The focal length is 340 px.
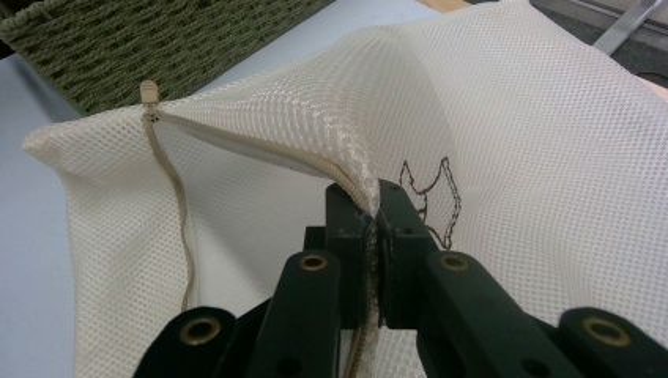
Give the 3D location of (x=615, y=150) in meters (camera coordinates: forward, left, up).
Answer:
(0.260, -0.216, 0.029)

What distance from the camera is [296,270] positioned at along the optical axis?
0.230 feet

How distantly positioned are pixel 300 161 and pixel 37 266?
10.95 inches

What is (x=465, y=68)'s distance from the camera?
30.2 centimetres

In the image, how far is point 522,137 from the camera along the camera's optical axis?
27.0 centimetres

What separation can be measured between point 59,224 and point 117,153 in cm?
14.2

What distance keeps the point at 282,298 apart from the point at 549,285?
0.714 feet

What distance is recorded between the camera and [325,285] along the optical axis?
0.066 metres

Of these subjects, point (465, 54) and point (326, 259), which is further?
point (465, 54)

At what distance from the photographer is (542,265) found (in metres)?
0.225

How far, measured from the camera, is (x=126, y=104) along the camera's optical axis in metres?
0.307

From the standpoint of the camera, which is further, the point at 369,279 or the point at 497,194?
the point at 497,194

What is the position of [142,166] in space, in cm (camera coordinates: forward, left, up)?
(21.6, 12.1, 1.4)

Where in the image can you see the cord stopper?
(148, 93)

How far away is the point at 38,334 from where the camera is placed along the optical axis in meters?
0.245

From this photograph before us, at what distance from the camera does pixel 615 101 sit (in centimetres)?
27.6

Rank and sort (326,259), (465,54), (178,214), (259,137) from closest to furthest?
(326,259)
(259,137)
(178,214)
(465,54)

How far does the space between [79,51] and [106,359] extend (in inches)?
8.75
